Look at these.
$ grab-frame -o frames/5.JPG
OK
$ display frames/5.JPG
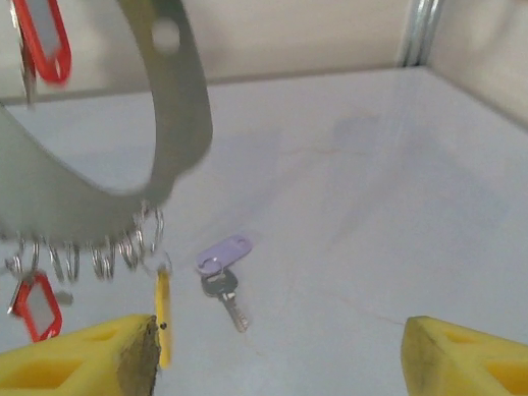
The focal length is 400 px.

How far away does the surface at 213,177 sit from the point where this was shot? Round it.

The distance from the camera to the surface at 213,177 is 0.38 metres.

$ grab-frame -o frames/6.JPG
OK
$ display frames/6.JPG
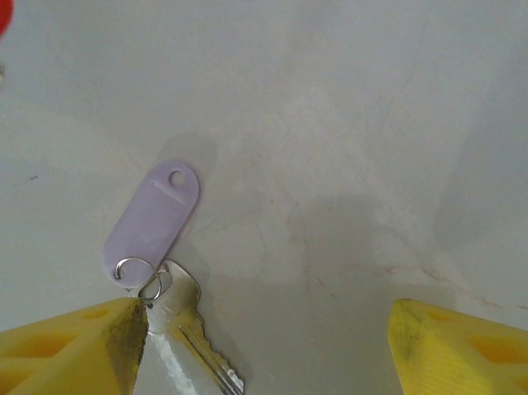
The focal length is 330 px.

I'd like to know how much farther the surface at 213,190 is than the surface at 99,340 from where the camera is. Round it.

Along the optical axis, the surface at 213,190 is offset behind the surface at 99,340 by 0.04 metres.

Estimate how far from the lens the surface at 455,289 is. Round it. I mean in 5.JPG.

Relative to the camera, the surface at 455,289 sits at a depth of 0.29 metres.

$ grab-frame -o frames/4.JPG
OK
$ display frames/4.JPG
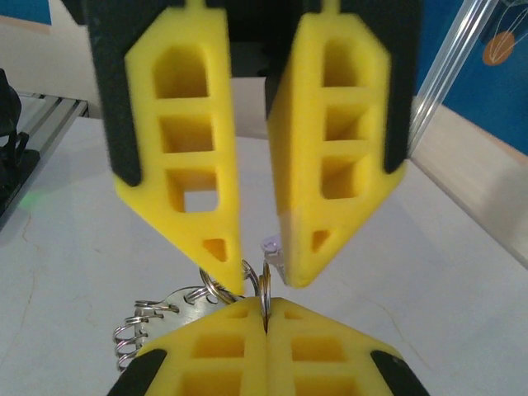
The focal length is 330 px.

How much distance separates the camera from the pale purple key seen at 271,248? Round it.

In camera coordinates, the pale purple key seen at 271,248 has a depth of 0.39 metres.

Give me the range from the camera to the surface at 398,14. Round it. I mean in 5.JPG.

From the lens, the surface at 398,14 is about 0.64 metres away.

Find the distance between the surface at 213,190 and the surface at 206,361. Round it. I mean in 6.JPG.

The real-world distance between the surface at 213,190 and the surface at 206,361 is approximately 0.06 metres.

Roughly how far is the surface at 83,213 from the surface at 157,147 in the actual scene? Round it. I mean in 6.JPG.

Between the surface at 83,213 and the surface at 157,147, the distance is 0.04 metres.

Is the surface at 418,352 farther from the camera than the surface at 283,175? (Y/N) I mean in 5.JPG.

N

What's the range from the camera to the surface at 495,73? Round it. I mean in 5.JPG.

From where the picture was taken, the surface at 495,73 is about 0.54 metres away.

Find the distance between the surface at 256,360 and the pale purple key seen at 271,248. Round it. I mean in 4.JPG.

The direct distance between the surface at 256,360 and the pale purple key seen at 271,248 works out to 0.33 metres.

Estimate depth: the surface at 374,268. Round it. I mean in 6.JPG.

Along the camera's viewing axis, the surface at 374,268 is 0.10 metres out.

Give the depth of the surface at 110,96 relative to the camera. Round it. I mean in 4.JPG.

In camera coordinates, the surface at 110,96 has a depth of 0.06 metres.

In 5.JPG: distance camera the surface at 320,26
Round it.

The estimated depth of the surface at 320,26 from the camera is 0.61 metres.

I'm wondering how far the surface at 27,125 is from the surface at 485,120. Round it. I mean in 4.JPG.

Measured point to point, the surface at 485,120 and the surface at 27,125 are 0.81 metres apart.

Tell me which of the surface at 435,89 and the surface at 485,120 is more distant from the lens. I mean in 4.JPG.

Checking the surface at 435,89 against the surface at 485,120, the farther from the camera turns out to be the surface at 435,89.

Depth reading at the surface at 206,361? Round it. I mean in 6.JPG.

The camera's distance to the surface at 206,361 comes out to 0.11 metres.

